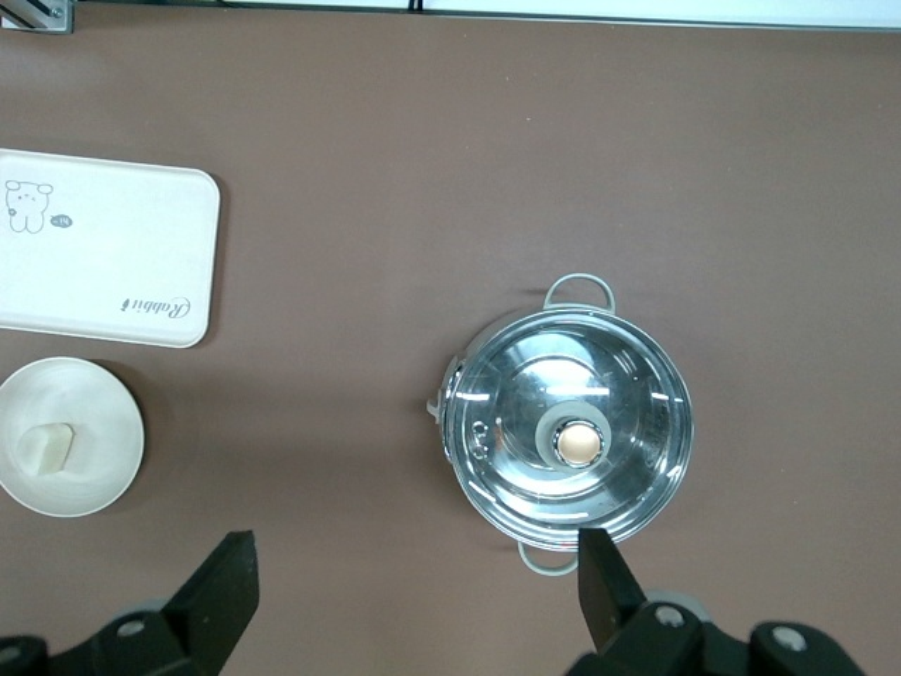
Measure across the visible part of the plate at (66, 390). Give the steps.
Actual size ≈ 19.6 cm
Opposite edges: (72, 358), (72, 516)
Apparent size = 516 - 358 = 158 px
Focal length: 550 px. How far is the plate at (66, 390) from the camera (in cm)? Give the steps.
Distance = focal length * actual size / apparent size = 550 * 19.6 / 158 = 68.2 cm
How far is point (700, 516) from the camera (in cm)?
66.3
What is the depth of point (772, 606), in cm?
66.4
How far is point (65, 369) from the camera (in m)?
0.670
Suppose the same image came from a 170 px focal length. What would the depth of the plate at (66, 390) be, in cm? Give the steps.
Distance = focal length * actual size / apparent size = 170 * 19.6 / 158 = 21.1 cm
